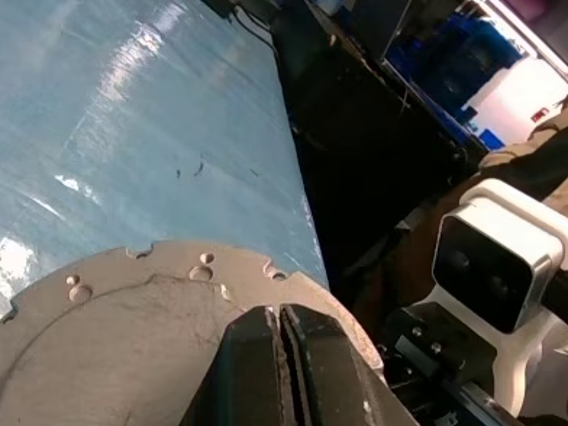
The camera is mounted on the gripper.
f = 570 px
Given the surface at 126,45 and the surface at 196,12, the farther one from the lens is the surface at 196,12.
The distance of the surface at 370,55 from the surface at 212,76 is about 41 centimetres.
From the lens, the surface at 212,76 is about 56 centimetres away.
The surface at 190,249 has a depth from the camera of 13 centimetres.
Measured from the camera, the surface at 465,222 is 21 centimetres away.
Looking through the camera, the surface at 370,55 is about 90 centimetres away.
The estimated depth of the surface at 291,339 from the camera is 8 centimetres.
